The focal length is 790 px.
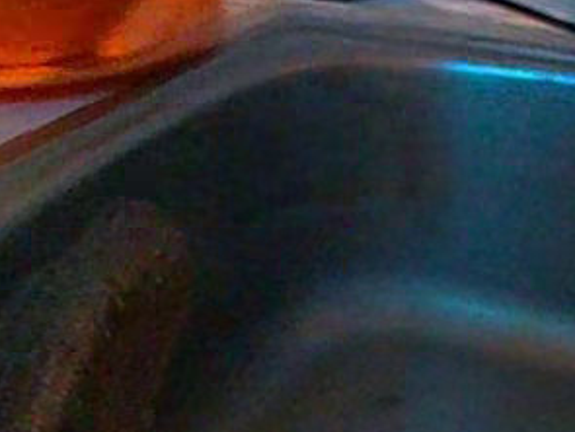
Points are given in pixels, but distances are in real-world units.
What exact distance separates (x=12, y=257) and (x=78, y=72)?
12.0cm

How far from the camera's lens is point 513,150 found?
406 mm

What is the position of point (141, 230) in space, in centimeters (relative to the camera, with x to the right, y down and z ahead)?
(-1.7, 0.2, 9.1)

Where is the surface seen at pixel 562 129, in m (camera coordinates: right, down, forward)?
(0.142, -0.045, 0.393)

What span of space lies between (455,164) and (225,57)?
13.5cm

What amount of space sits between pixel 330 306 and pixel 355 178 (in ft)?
0.24

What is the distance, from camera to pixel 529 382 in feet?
1.36

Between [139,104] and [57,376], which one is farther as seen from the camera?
[139,104]

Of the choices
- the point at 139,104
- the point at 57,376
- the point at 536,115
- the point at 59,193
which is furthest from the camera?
the point at 536,115

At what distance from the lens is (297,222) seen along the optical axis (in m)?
0.41

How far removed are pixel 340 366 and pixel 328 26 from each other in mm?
192

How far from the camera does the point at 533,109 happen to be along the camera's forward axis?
1.300 feet

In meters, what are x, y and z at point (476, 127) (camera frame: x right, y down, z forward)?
(0.101, -0.047, 0.409)

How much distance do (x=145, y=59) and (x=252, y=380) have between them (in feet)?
0.55

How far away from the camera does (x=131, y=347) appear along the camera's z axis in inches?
3.20

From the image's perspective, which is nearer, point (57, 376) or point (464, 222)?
point (57, 376)

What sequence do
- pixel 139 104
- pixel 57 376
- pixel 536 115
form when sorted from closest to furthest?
pixel 57 376, pixel 139 104, pixel 536 115

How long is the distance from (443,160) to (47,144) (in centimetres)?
21.1

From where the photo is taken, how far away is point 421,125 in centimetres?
41.4

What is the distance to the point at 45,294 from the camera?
0.08m

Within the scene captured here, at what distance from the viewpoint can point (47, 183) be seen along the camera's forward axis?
274 millimetres

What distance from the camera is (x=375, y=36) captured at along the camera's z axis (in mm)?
434

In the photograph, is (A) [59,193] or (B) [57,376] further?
(A) [59,193]
